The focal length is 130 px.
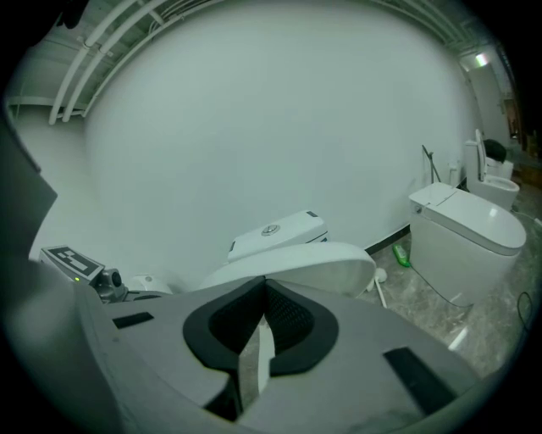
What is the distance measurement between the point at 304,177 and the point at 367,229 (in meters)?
0.600

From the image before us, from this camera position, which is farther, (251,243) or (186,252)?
(186,252)

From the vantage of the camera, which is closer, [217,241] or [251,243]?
[251,243]

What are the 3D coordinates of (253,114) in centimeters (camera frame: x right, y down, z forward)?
(-7.7, -54.3, 58.4)

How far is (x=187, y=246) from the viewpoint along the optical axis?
812 millimetres

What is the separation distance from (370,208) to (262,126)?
0.853 metres

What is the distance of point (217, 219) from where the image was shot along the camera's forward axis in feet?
2.482

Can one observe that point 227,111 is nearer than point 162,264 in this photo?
Yes

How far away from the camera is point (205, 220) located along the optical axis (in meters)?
0.758

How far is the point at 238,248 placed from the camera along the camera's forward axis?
1.373 feet

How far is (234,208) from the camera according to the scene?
0.740 meters

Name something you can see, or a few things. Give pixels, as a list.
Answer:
- lid (297,264)

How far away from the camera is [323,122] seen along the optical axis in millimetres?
594

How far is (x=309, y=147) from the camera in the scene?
642 millimetres

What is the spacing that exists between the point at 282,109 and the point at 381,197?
849 mm

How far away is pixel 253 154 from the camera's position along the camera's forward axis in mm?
652

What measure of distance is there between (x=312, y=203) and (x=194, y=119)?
0.858m

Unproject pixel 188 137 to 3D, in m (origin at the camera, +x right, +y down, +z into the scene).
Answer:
(-0.464, -0.456, 0.610)
